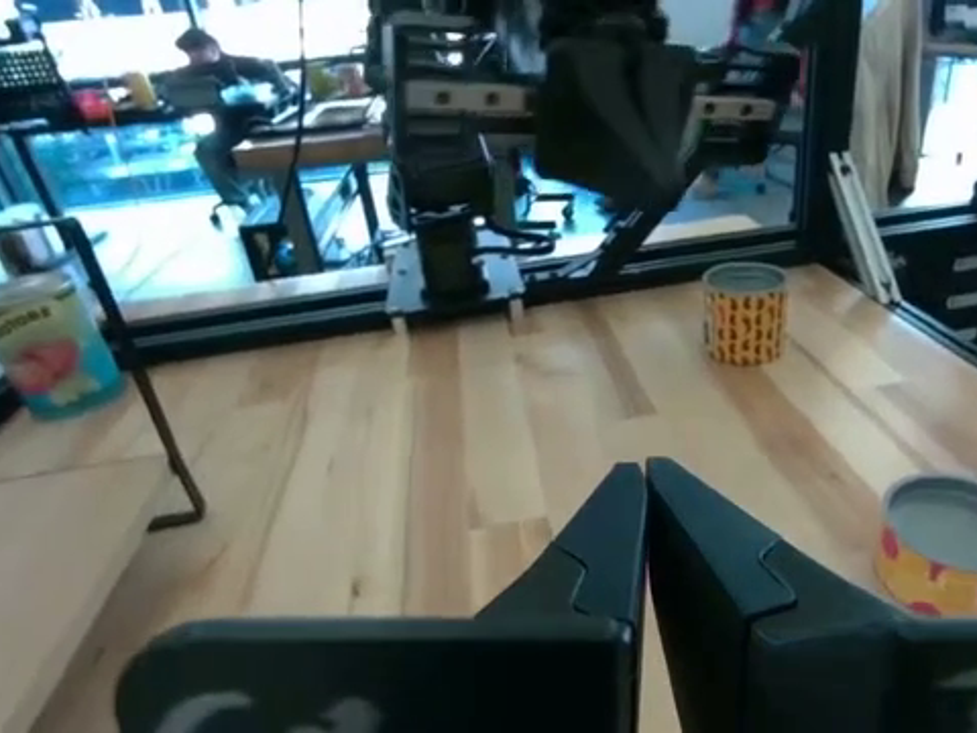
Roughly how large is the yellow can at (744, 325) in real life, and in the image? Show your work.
Actual size ≈ 7.9 cm
Opposite edges: (744, 263), (744, 365)
Size in pixels = 365 - 263 = 102 px
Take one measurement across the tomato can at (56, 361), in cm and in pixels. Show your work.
Actual size ≈ 10.6 cm
Opposite edges: (11, 280), (83, 409)
Size in pixels = √((83 - 11)² + (409 - 280)²) = 148 px
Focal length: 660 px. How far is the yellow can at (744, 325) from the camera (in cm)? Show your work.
Depth = focal length × actual size / size in pixels = 660 × 7.9 / 102 = 51.1 cm
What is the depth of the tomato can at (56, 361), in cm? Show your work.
Depth = focal length × actual size / size in pixels = 660 × 10.6 / 148 = 47.3 cm
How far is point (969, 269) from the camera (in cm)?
67.8
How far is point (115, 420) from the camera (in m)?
0.495
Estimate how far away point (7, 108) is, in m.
3.080
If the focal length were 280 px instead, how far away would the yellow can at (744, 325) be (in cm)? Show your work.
Depth = focal length × actual size / size in pixels = 280 × 7.9 / 102 = 21.7 cm
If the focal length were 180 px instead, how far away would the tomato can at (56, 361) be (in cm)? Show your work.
Depth = focal length × actual size / size in pixels = 180 × 10.6 / 148 = 12.9 cm
